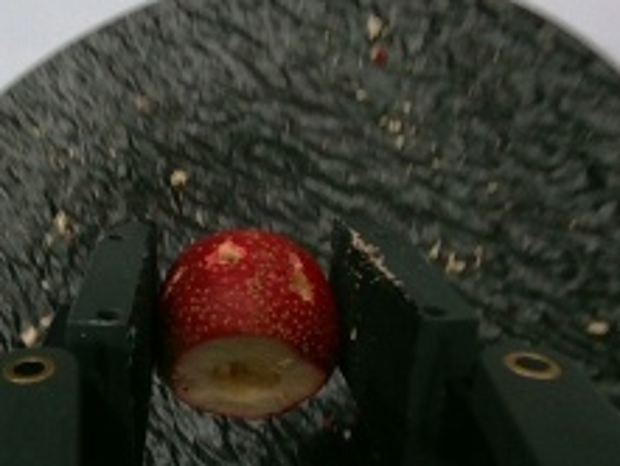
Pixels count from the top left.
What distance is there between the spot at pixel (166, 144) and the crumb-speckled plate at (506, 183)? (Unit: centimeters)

approx. 9.4 cm

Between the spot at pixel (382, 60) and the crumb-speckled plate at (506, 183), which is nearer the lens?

the crumb-speckled plate at (506, 183)

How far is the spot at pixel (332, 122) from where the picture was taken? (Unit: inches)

approx. 6.5 in

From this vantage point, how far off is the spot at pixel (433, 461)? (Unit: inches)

approx. 3.1 in

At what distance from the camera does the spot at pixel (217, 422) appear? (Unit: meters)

approx. 0.129 m

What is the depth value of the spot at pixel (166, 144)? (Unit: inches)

approx. 7.0 in

